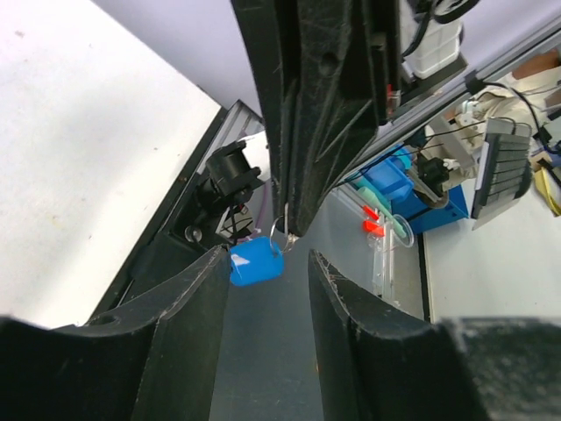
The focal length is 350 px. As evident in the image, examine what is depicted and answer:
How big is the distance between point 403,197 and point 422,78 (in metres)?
0.692

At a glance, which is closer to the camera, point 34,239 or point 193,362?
point 193,362

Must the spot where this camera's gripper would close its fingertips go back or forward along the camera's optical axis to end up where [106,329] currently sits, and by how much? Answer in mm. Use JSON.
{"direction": "back", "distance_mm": 85}

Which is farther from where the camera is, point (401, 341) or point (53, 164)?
point (53, 164)

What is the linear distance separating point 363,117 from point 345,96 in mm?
16

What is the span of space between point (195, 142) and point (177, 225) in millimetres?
191

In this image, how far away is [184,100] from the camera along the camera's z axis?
0.697 meters

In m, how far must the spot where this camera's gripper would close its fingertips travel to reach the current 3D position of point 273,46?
0.091

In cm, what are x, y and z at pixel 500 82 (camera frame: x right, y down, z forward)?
(39.8, -23.8, 61.2)

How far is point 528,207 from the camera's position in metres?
2.263

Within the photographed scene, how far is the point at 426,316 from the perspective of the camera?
8.021ft

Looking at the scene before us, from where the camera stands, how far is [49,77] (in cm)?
53.1

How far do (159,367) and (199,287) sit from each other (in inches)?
1.29

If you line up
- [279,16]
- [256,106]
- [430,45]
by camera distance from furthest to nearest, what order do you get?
[256,106], [430,45], [279,16]

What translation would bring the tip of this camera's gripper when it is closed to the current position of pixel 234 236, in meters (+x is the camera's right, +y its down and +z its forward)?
(-0.075, 0.022, 0.475)

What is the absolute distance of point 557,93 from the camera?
0.529 meters

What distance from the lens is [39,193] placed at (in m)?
0.454

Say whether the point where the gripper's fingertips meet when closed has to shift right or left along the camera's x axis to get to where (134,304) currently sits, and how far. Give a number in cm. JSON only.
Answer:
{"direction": "left", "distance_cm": 3.1}

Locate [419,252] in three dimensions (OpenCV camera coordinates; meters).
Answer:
(1.146, 0.307, 2.797)

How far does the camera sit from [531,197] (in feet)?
7.469

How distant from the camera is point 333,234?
0.835 meters

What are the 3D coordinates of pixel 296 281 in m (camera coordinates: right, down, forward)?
(0.036, 0.133, 0.688)

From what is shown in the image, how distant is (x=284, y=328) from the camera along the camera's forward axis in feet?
2.032

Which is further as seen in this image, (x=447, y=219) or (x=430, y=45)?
(x=447, y=219)

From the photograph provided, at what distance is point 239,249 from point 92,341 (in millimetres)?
138

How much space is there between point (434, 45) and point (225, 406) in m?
0.540

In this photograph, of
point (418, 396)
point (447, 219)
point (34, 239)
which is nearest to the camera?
point (418, 396)
